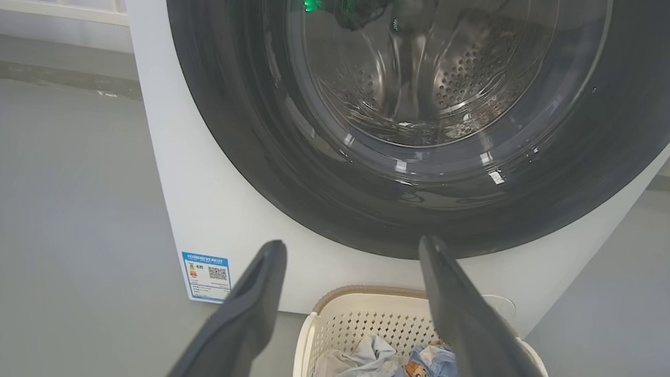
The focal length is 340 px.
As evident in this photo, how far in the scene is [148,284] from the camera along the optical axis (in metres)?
0.60

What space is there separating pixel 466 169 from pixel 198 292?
445 mm

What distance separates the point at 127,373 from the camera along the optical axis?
0.48 m

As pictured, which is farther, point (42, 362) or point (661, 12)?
point (42, 362)

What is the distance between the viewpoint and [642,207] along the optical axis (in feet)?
3.36

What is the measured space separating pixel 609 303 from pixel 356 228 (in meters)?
0.66

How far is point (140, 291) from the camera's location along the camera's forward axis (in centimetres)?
59.1

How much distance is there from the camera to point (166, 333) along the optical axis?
1.756ft

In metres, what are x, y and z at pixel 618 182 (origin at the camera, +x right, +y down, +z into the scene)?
(0.288, -0.006, 0.319)

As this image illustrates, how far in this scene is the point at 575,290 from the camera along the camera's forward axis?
2.291 feet

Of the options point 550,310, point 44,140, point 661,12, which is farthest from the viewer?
point 44,140

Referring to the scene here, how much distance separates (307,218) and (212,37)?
205mm

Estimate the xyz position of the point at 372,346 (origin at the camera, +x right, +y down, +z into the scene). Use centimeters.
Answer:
(5.5, 23.6, 50.5)

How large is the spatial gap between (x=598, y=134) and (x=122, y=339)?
26.41 inches

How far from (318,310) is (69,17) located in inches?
48.05

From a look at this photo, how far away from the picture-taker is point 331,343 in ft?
1.67

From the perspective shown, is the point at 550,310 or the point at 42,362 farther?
the point at 550,310

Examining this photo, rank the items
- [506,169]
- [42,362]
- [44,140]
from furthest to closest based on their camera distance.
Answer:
[44,140]
[42,362]
[506,169]

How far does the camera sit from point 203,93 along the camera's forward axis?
318mm

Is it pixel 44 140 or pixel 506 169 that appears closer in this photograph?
pixel 506 169

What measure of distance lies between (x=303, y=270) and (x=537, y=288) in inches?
13.70

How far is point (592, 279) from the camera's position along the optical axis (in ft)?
2.41

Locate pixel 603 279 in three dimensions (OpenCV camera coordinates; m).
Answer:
(0.627, 0.214, 0.740)
